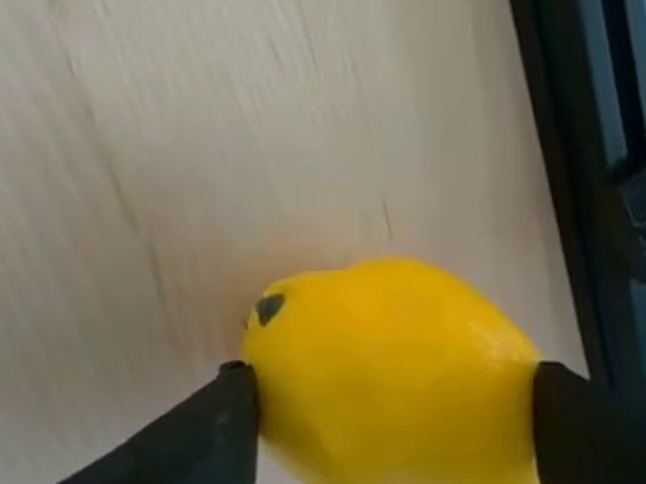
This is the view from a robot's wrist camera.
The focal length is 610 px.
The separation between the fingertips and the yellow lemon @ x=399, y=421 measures 0.011 m.
